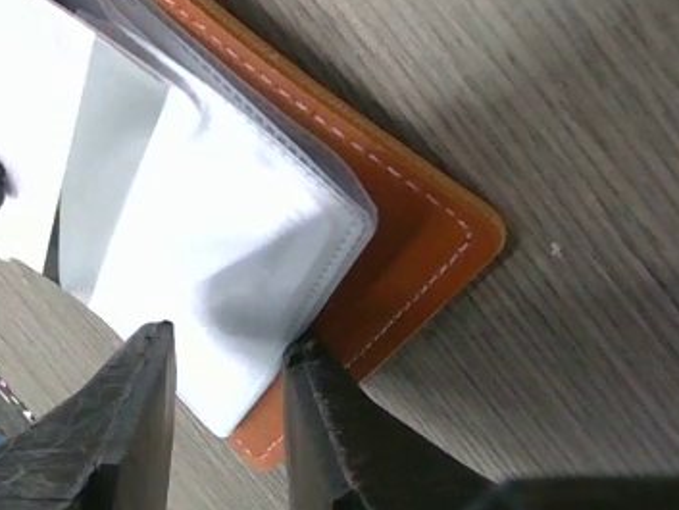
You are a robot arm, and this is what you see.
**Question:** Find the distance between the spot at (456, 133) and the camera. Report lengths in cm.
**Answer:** Approximately 10.5 cm.

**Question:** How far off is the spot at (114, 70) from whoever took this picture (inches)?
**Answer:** That's 4.5 in.

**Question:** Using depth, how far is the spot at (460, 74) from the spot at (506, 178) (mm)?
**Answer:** Around 14 mm.

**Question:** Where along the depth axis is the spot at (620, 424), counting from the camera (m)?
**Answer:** Looks like 0.120 m.

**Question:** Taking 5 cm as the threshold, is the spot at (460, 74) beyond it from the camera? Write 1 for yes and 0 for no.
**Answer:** 1

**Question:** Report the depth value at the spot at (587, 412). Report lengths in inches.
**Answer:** 4.8 in.

